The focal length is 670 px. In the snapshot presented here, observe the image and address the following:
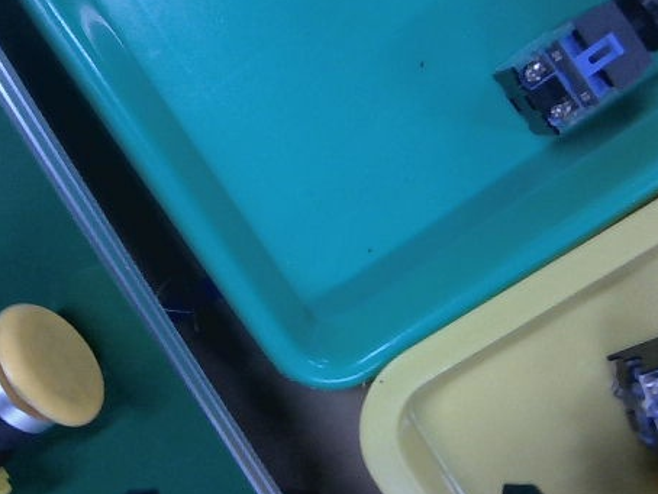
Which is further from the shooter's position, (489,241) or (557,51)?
(489,241)

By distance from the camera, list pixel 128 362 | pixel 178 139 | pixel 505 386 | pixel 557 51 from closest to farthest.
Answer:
pixel 128 362
pixel 557 51
pixel 178 139
pixel 505 386

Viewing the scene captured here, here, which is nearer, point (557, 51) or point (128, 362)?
point (128, 362)

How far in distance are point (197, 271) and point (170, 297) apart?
1.6 cm

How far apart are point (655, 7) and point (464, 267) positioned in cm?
10.8

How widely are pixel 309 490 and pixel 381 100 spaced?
16.5 centimetres

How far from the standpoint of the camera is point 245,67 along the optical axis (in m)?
0.263

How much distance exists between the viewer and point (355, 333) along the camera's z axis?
0.264m

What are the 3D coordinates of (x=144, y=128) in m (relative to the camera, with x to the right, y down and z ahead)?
(-0.067, -0.043, 0.242)

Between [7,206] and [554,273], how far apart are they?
0.187 meters

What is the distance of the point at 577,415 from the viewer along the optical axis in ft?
0.939

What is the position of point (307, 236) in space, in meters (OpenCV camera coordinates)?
(-0.009, -0.004, 0.271)

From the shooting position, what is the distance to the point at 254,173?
0.267 m

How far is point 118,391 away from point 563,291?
0.160 meters

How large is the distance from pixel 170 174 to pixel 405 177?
0.092 m

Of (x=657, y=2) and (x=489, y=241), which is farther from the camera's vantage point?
(x=489, y=241)

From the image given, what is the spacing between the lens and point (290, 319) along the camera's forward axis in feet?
0.857

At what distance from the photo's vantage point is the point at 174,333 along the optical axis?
0.733 ft

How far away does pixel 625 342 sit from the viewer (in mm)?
284

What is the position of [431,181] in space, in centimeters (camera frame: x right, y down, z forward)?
(4.0, -2.6, 27.2)

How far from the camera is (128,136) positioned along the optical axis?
0.239m

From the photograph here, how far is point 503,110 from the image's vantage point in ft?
0.888

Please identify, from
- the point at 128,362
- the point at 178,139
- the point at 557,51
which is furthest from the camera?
the point at 178,139
